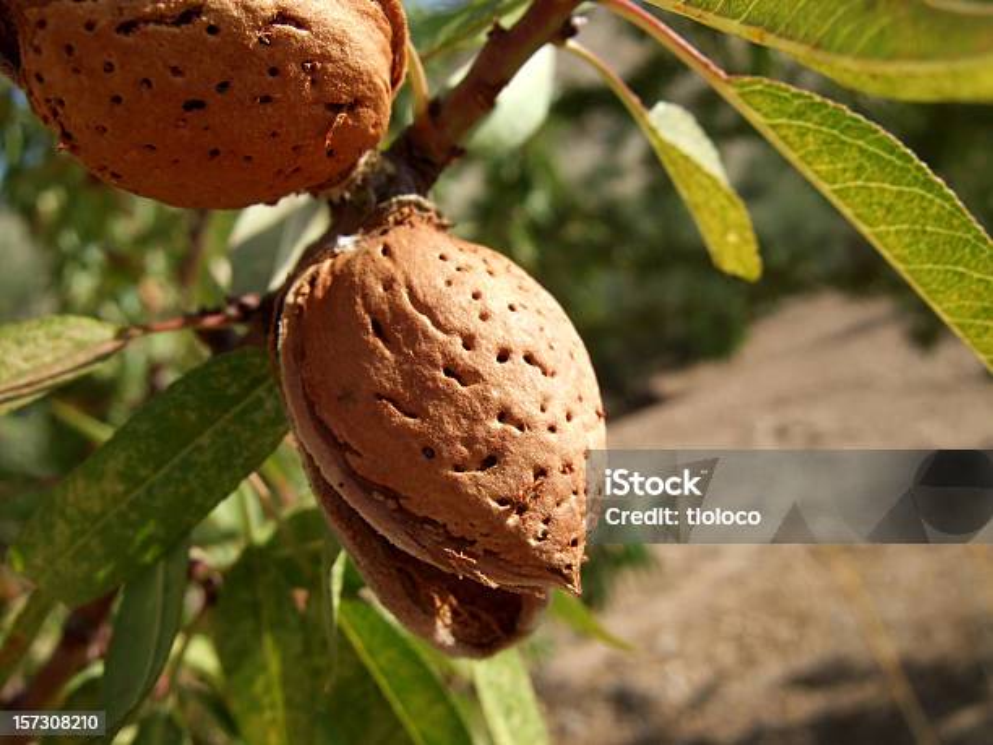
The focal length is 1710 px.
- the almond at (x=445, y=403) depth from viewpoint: 14 centimetres
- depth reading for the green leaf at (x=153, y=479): 17 centimetres
